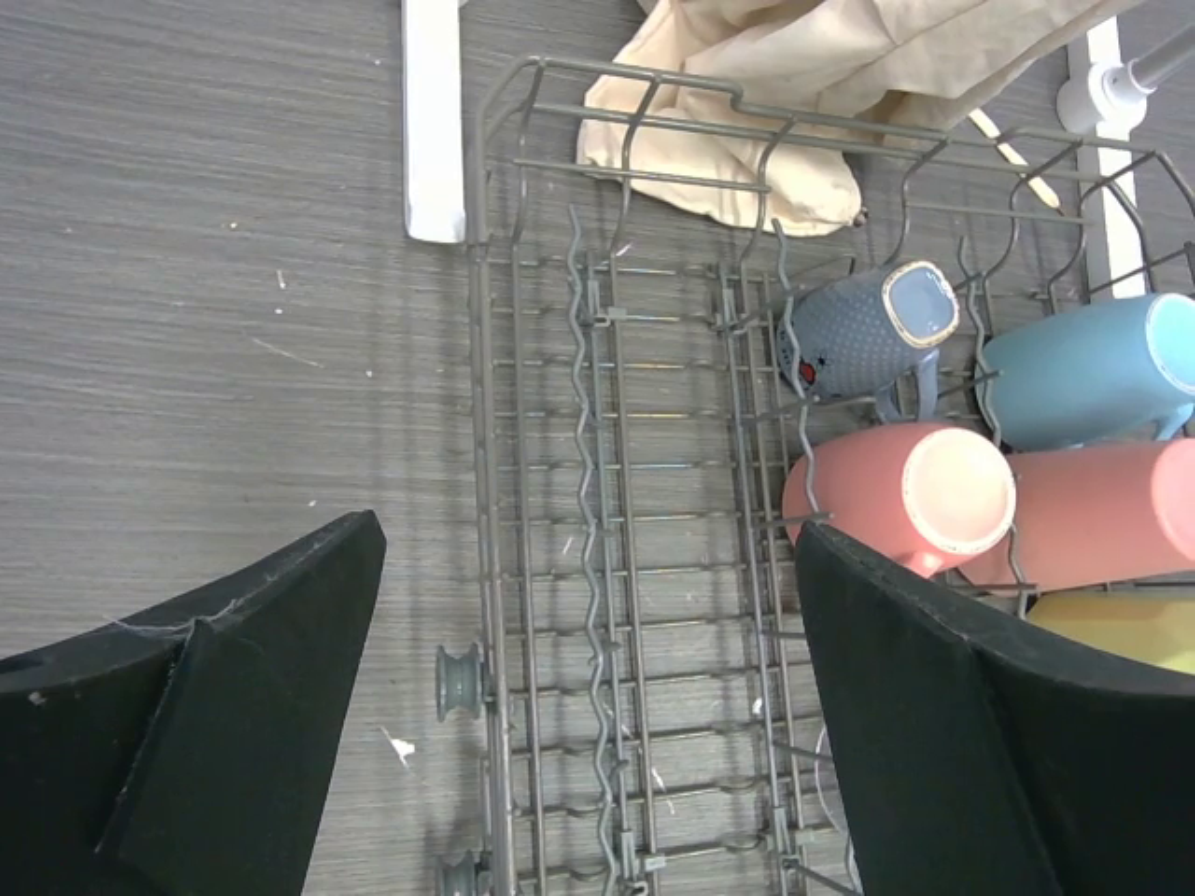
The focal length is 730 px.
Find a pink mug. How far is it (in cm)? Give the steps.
Position in the image: (1106, 512)
Opposite edges: (1101, 444), (1113, 580)
Span in pixels = √((1113 − 1101)² + (580 − 444)²) = 137 px
True span ≈ 6.8 cm
Distance from the camera = focal length × true span / span in pixels = 730 × 6.8 / 137 = 36.2 cm
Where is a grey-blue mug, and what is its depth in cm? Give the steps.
Position in the image: (869, 327)
Opposite edges: (792, 310), (938, 350)
Span in pixels = √((938 − 792)² + (350 − 310)²) = 151 px
True span ≈ 8.2 cm
Distance from the camera = focal length × true span / span in pixels = 730 × 8.2 / 151 = 39.6 cm
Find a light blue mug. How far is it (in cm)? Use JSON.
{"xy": [1093, 372], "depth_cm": 40.1}
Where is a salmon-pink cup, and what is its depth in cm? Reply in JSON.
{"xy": [923, 493], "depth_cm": 32.2}
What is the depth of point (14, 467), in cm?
33.1
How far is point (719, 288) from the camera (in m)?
0.445
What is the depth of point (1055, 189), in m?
0.535
